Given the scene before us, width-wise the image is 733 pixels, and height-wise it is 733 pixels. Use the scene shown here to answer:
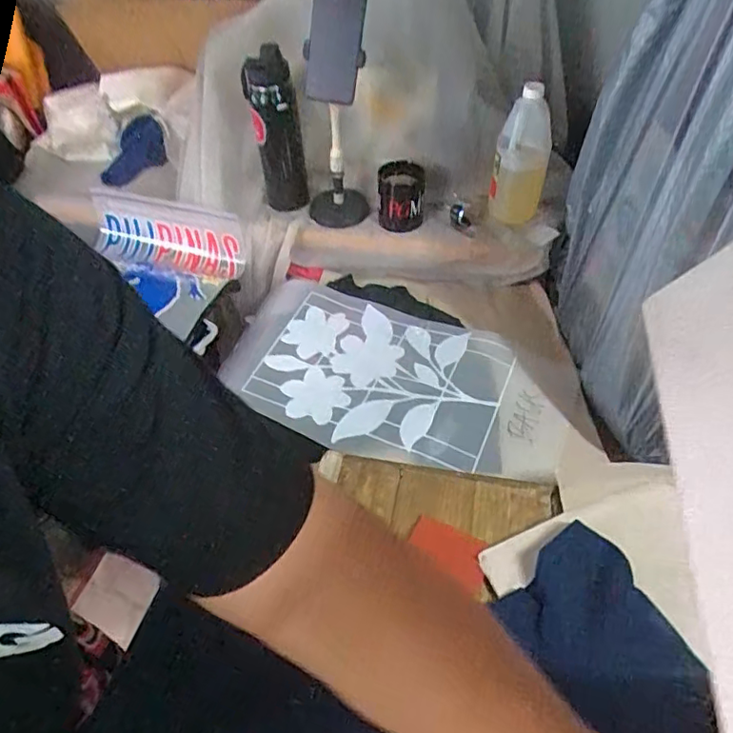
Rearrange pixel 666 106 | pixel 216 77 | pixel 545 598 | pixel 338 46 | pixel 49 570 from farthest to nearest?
pixel 216 77 > pixel 338 46 > pixel 666 106 > pixel 545 598 > pixel 49 570

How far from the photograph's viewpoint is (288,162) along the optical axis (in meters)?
1.079

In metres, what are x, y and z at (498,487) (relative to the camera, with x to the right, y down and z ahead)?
(0.166, 0.152, 0.727)

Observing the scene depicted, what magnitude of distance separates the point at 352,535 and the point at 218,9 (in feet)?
3.648

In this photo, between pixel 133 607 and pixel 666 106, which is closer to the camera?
pixel 666 106

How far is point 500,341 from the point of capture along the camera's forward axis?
0.958 meters

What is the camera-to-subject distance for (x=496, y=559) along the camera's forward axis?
0.638m

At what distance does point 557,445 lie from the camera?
2.786ft

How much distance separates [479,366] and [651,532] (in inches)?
15.32

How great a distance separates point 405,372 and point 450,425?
13.1cm

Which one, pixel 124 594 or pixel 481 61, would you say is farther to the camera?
pixel 124 594

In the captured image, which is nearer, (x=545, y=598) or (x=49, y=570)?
(x=49, y=570)

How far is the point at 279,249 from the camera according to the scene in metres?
1.116

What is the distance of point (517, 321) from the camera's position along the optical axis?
3.610ft

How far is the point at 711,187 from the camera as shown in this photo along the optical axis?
1.985ft

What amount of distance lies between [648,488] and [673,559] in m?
0.078

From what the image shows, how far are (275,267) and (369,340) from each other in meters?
0.266

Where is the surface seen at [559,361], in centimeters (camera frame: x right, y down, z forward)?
(31.5, -0.9, 94.5)

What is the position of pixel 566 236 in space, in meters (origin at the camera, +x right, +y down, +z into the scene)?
(0.369, -0.239, 1.065)

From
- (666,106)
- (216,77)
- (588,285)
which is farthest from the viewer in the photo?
(216,77)

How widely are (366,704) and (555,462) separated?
1.907 ft

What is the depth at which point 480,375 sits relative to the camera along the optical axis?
96.3cm

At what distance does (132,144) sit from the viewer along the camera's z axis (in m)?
1.318
